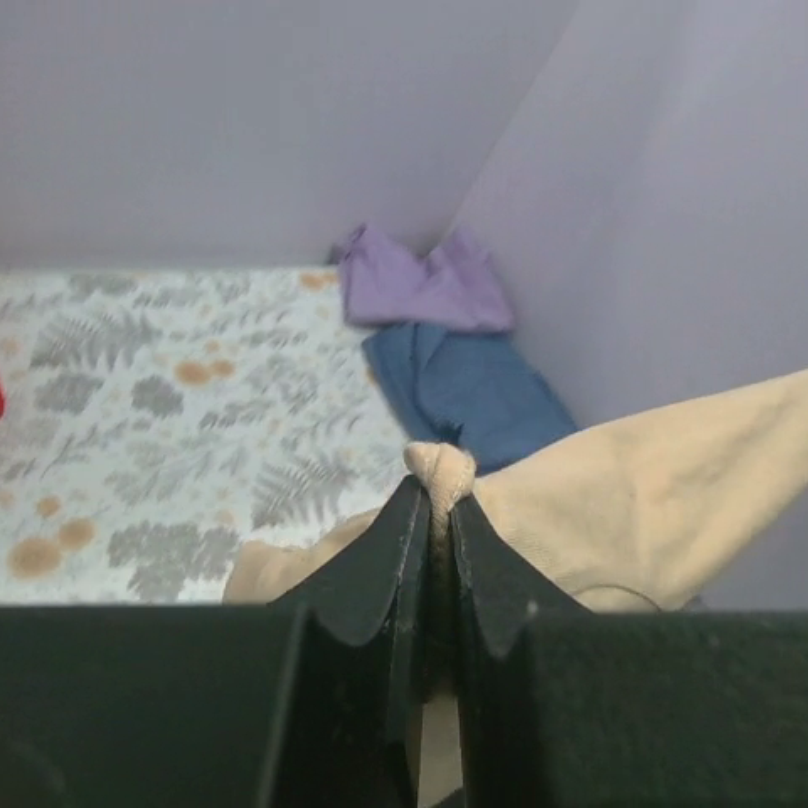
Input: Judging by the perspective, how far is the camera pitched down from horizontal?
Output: 41 deg
